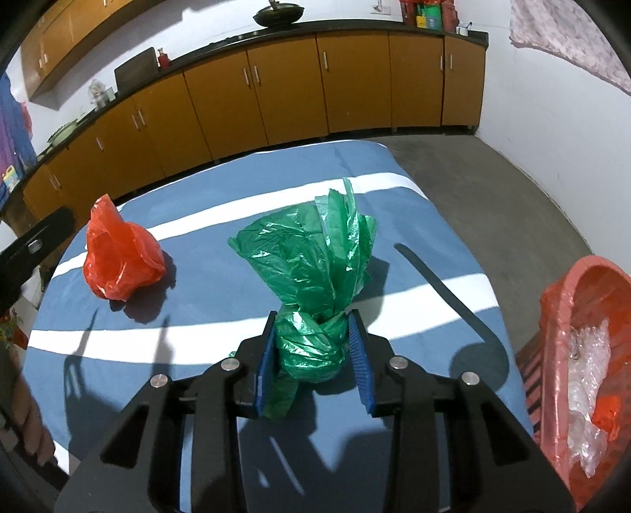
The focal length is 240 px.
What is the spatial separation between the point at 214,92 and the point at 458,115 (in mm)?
1589

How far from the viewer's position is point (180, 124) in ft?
3.762

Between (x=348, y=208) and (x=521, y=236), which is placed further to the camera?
(x=521, y=236)

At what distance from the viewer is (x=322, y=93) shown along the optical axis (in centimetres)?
116.6

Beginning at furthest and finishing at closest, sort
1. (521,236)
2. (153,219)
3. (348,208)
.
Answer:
(521,236)
(153,219)
(348,208)

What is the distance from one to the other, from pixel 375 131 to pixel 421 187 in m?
0.674

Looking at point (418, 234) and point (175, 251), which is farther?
point (175, 251)

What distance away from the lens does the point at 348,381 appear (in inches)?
4.52

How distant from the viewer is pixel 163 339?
0.471ft

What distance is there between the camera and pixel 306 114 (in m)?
1.256

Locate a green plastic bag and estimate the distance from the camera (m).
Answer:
[312, 257], 0.100 m

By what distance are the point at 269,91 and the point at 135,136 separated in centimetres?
91.4

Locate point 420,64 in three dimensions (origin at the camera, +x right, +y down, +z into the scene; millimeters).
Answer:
(633, -1157, 1016)

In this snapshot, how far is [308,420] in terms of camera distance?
0.104 meters

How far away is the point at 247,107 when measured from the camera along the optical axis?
1.167 metres

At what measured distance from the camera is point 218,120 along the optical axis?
3.917ft

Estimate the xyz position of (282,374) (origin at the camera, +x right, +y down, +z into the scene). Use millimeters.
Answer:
(-15, 52, 98)

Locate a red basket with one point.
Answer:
(560, 308)

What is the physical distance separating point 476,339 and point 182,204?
0.313 metres
